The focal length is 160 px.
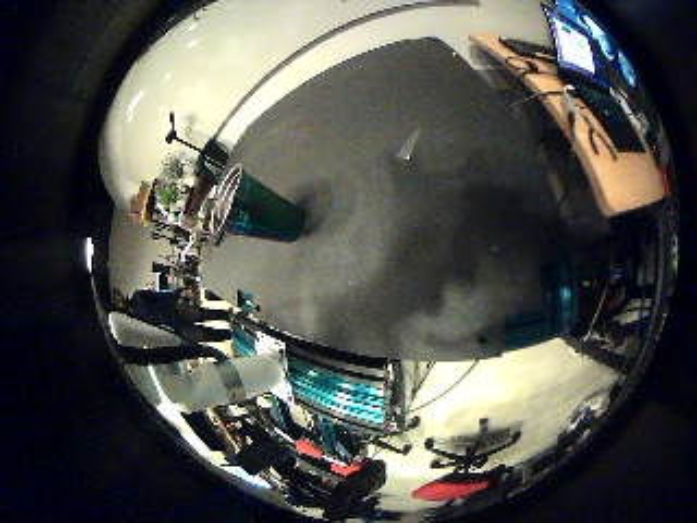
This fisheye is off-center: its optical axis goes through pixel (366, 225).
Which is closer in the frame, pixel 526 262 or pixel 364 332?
pixel 526 262

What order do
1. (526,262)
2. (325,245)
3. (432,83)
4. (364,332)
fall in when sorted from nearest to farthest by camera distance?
1. (526,262)
2. (364,332)
3. (325,245)
4. (432,83)

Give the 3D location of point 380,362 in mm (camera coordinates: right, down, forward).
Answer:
(6, 272, 267)

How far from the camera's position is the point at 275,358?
294 mm

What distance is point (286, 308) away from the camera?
229mm

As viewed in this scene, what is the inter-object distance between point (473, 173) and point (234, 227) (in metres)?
0.297

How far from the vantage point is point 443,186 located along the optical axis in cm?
19.1

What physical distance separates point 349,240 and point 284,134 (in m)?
0.439

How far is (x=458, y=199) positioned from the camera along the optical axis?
0.589 feet

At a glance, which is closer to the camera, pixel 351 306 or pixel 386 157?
pixel 351 306

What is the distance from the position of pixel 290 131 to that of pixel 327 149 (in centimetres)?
22.5

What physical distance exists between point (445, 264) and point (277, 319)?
27.7 centimetres

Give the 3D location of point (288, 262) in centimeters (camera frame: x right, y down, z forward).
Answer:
(-14.7, 6.2, 25.2)

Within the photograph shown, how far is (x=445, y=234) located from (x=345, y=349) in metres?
0.187

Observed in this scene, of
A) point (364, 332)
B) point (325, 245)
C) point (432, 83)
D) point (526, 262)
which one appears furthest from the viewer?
point (432, 83)

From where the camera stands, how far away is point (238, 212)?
15.5 cm

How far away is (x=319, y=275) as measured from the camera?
0.222 m

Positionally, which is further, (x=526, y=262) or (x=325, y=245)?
(x=325, y=245)

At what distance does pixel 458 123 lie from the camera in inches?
8.17

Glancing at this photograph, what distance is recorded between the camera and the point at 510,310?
0.125 meters

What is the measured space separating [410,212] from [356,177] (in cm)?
10.5

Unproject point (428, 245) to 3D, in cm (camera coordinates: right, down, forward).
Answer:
(5.7, 2.2, 17.9)

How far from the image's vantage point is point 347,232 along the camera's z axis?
224mm
